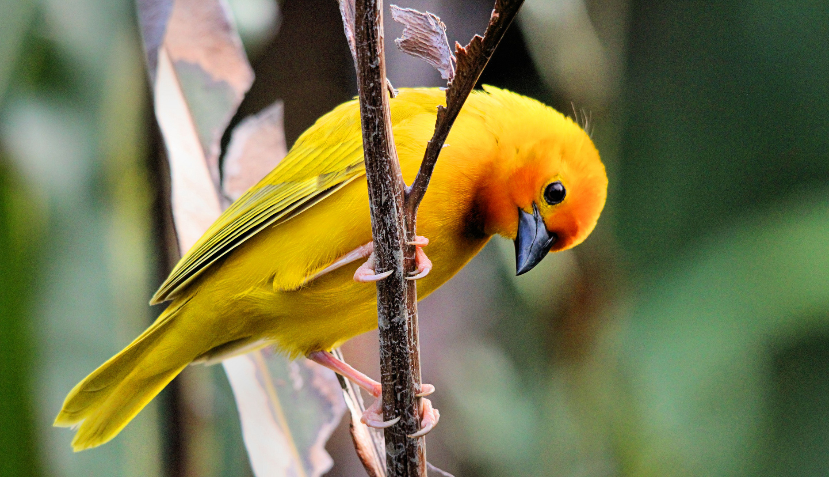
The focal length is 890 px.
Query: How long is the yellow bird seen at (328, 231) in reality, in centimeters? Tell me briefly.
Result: Along its longest axis, the yellow bird seen at (328, 231) measures 13.6 cm.
